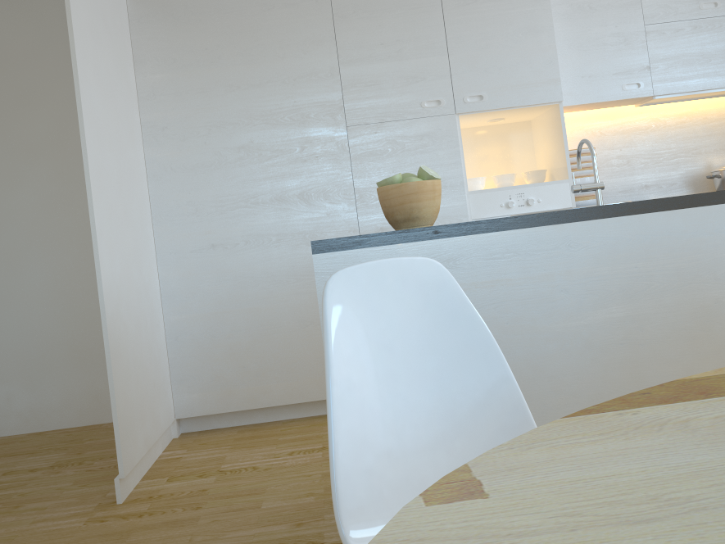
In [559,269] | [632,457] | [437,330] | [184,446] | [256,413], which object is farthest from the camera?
[256,413]

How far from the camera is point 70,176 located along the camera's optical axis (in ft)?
14.5

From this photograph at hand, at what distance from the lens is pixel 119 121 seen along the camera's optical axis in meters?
3.42

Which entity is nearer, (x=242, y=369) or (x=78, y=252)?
(x=242, y=369)

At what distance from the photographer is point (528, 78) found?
155 inches

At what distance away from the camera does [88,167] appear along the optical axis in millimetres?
2898

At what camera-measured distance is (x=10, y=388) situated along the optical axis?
4467 mm

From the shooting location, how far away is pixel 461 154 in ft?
13.0

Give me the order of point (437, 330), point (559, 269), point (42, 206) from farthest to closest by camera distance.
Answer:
point (42, 206), point (559, 269), point (437, 330)

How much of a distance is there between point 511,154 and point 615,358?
256 cm

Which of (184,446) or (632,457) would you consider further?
(184,446)

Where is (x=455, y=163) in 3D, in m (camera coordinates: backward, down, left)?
(-3.93, -0.59, -0.51)

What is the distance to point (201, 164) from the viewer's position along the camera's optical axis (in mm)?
3866

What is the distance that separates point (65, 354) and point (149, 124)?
159 centimetres

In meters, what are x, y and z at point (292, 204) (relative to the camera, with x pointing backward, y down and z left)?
(-3.90, -0.37, 0.38)

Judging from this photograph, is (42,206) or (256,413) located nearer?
(256,413)

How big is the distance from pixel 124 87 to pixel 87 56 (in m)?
0.57

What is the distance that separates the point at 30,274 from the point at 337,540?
2.98 meters

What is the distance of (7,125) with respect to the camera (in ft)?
14.4

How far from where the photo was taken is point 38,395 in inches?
176

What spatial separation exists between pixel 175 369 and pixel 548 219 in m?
2.44

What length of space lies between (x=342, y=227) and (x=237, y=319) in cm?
75

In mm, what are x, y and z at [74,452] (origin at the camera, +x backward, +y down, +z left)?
(-3873, 949, 1516)
